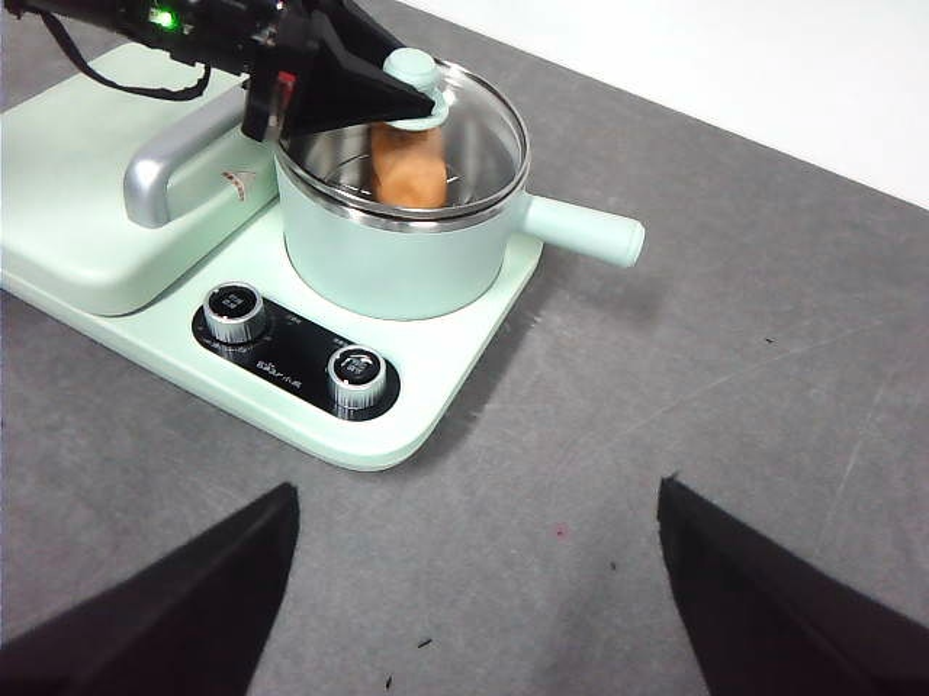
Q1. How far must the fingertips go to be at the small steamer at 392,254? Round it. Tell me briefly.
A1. 11 inches, roughly.

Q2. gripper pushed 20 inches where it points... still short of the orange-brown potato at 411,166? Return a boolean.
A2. false

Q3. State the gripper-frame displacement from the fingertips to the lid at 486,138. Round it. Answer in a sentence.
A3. Move 0 inches right, 2 inches up and 14 inches forward.

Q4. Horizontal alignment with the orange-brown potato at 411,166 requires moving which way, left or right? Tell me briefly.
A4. Left, that's it.

